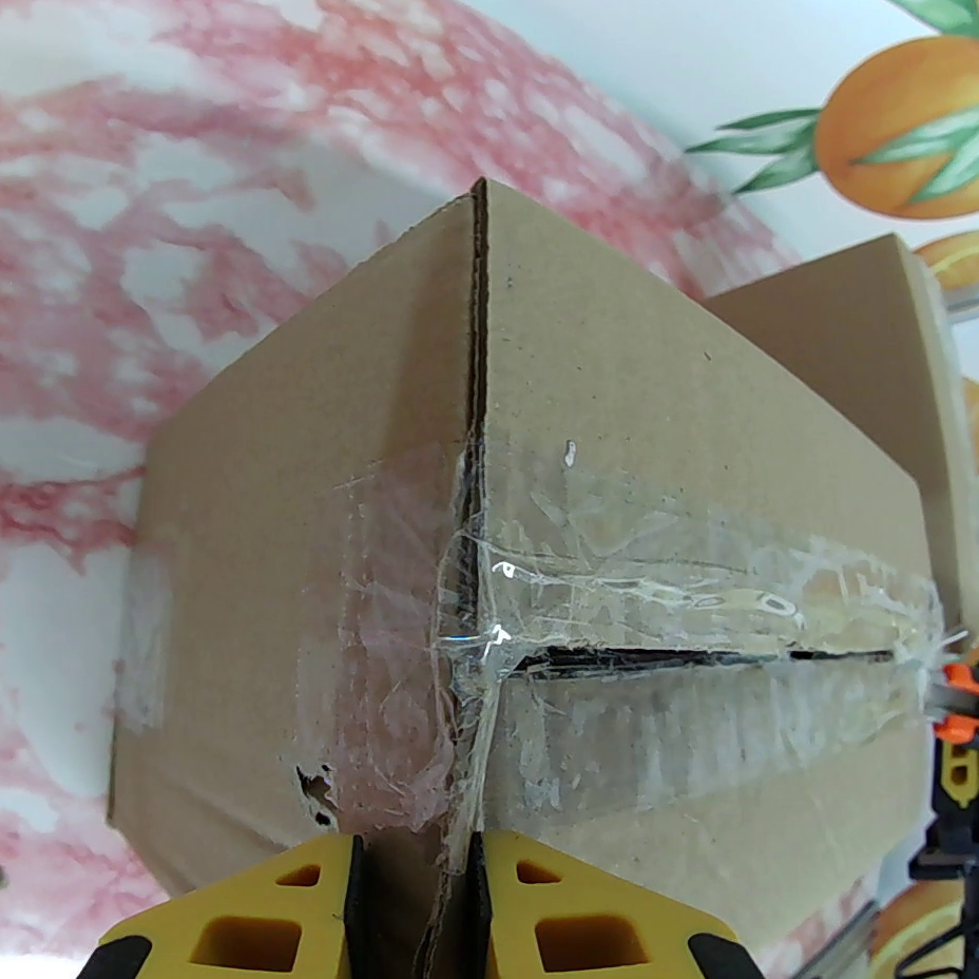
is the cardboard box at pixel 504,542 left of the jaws No
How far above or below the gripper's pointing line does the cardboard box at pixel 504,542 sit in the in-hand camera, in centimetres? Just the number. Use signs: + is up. 3.8
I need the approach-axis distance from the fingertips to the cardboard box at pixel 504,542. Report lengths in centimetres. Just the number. 1.7
